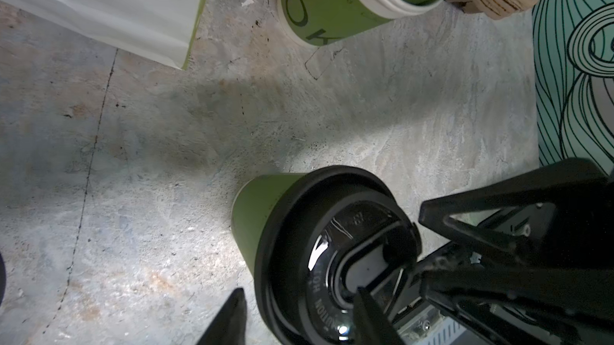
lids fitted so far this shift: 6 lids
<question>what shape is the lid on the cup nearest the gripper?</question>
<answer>It's round, with a raised rim around the edge.</answer>
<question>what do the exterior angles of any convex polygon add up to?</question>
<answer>They always add up to 360 degrees, taking one at each vertex.</answer>
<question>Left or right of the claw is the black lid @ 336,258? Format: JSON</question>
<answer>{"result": "right"}</answer>
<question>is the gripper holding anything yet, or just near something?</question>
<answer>doesn't look like it's holding anything, just close to a lidded cup</answer>
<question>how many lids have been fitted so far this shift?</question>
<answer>6 lids</answer>
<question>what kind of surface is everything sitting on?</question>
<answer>a worn, stained grey surface with a thin crack</answer>
